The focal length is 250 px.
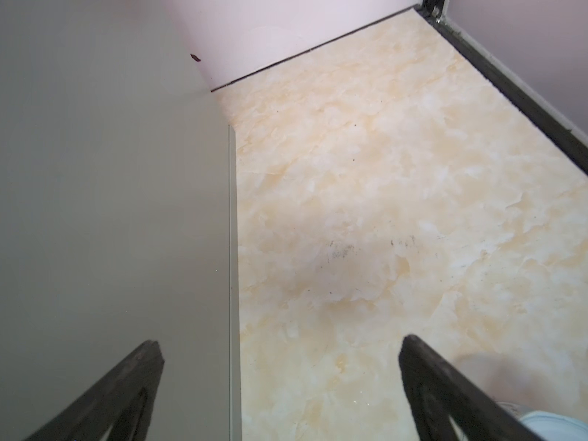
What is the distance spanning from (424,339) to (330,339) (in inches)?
3.43

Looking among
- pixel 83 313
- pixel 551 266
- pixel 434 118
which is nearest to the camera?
pixel 83 313

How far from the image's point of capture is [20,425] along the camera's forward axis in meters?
0.090

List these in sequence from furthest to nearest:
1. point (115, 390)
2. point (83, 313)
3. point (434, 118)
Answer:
point (434, 118), point (83, 313), point (115, 390)

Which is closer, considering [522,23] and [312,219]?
[312,219]

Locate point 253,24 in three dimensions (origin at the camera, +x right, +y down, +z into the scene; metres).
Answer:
(-0.083, -0.376, 0.485)

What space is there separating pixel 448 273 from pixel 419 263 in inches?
1.05

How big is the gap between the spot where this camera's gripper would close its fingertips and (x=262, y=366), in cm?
19.6

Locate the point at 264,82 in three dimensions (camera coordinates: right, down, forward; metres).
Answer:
(-0.062, -0.262, 0.488)

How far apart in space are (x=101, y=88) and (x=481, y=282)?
14.01 inches

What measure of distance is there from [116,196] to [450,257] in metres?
0.305

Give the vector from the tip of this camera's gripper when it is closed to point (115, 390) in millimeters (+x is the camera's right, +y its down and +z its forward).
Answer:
(-43, -2, -28)

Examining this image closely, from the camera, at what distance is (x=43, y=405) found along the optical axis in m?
0.097

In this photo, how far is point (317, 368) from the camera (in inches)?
9.98

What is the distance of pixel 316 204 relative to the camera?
1.099 ft

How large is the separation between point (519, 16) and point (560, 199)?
27.8cm

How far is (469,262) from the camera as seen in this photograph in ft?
0.864

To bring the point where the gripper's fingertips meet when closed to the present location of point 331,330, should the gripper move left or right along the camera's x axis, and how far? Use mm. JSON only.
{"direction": "right", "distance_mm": 44}

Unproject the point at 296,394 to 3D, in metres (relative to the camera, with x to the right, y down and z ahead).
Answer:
(0.001, 0.157, 0.248)

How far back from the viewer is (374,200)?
0.318m

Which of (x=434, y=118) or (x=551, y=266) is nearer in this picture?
(x=551, y=266)

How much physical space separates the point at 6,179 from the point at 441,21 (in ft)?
2.270

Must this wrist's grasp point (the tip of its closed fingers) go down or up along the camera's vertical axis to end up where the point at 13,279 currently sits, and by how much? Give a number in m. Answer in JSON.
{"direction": "up", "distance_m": 0.023}

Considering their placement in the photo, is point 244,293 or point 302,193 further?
point 302,193

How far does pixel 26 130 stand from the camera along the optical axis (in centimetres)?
10.9

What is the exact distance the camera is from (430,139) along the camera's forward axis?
33.7 centimetres

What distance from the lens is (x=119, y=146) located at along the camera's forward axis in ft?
0.544
